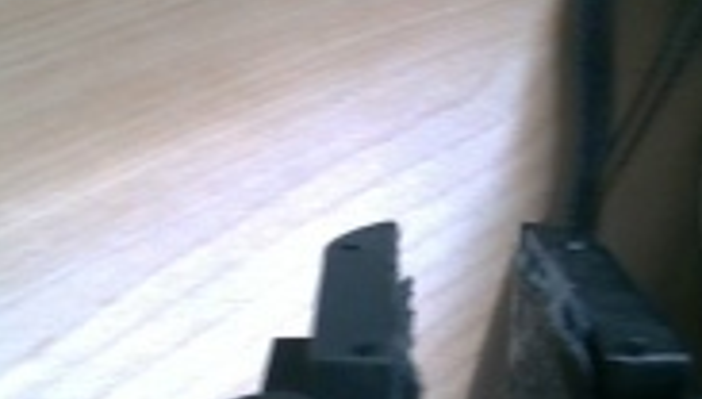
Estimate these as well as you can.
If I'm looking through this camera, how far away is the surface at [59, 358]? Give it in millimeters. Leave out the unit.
160

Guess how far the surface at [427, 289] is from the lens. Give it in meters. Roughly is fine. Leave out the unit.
0.19

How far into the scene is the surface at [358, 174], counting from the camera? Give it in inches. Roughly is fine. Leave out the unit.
8

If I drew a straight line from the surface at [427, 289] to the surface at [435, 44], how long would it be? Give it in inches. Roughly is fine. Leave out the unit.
3

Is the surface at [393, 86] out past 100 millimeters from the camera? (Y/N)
Y.

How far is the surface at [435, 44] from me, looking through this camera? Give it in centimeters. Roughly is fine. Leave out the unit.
22

